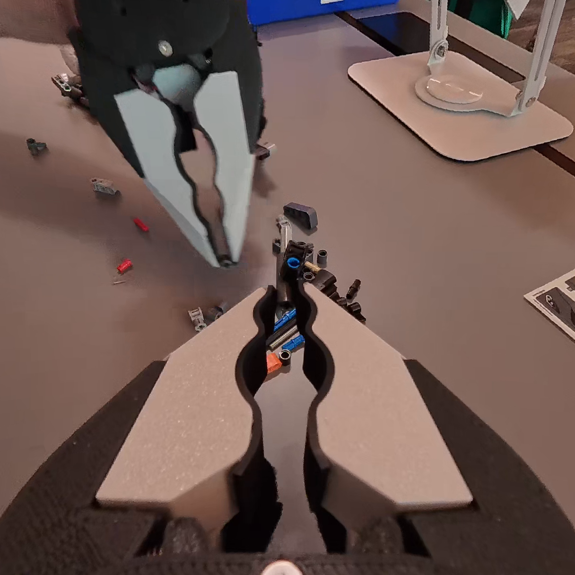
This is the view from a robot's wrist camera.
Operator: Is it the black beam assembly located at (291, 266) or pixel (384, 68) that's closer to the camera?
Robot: The black beam assembly located at (291, 266) is closer.
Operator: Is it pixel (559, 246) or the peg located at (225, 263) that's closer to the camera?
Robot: The peg located at (225, 263) is closer.
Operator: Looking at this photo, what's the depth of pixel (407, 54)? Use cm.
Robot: Approximately 54.3 cm.
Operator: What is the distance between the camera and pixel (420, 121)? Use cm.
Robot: Close to 41.7 cm.
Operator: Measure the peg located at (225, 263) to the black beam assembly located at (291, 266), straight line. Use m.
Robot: That's roughly 0.115 m.
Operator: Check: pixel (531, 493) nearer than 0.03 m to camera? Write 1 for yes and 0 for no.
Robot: 0
